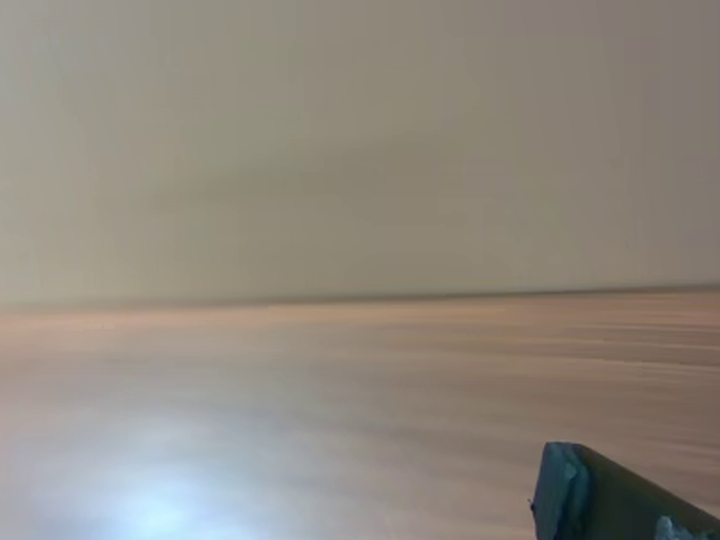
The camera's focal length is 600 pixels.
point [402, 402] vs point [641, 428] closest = point [641, 428]
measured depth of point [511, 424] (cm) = 35
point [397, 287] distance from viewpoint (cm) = 43
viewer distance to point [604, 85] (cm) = 28
